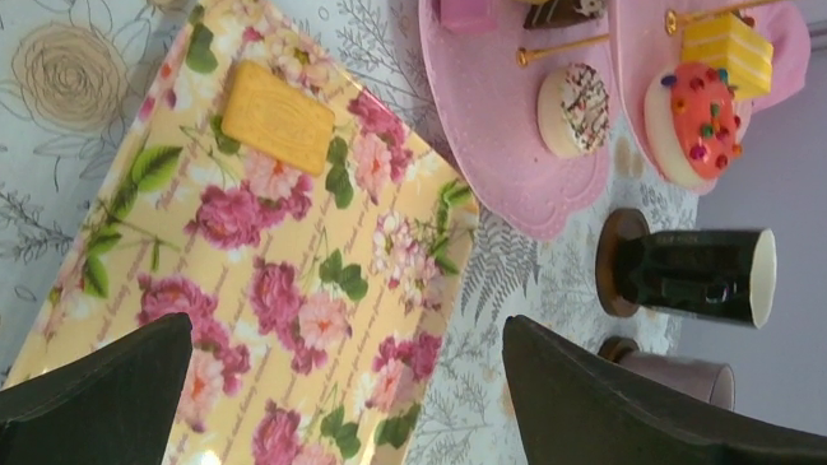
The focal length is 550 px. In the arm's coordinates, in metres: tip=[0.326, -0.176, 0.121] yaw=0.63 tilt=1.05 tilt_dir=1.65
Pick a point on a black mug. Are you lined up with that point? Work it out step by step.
Black mug: pixel (696, 273)
Going straight down, the gripper lands at: (172, 292)
Gap right in the image: about 0.415 m
Gap up in the image: about -0.006 m (as if seen from straight overhead; perspective puts the point's pixel above the landing spot)
Image right, in the arm's axes = (cos(yaw), sin(yaw)) = (cos(0.63), sin(0.63)) = (0.808, 0.589)
Image up, in the arm's axes = (-sin(yaw), cos(yaw)) = (-0.589, 0.808)
Move = gap right * image right + gap up * image up = 0.415 * (0.808, 0.589) + (-0.006) * (-0.589, 0.808) = (0.339, 0.240) m
New position = tip + move = (0.326, -0.176) + (0.339, 0.240) = (0.665, 0.064) m
Distance to move = sqrt(0.339^2 + 0.240^2) = 0.415 m
Lined up (within 0.02 m)? 0.415 >= 0.02, so no
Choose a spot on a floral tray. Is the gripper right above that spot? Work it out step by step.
Floral tray: pixel (310, 264)
Going straight down, the gripper lands at: (172, 292)
Gap right in the image: about 0.071 m
Gap up in the image: about 0.010 m
Image right, in the arm's axes = (cos(yaw), sin(yaw)) = (cos(0.63), sin(0.63)) = (0.808, 0.589)
Image up, in the arm's axes = (-sin(yaw), cos(yaw)) = (-0.589, 0.808)
Move = gap right * image right + gap up * image up = 0.071 * (0.808, 0.589) + 0.010 * (-0.589, 0.808) = (0.051, 0.050) m
New position = tip + move = (0.326, -0.176) + (0.051, 0.050) = (0.377, -0.126) m
Distance to move = sqrt(0.051^2 + 0.050^2) = 0.071 m
Lined up (within 0.02 m)? 0.071 >= 0.02, so no
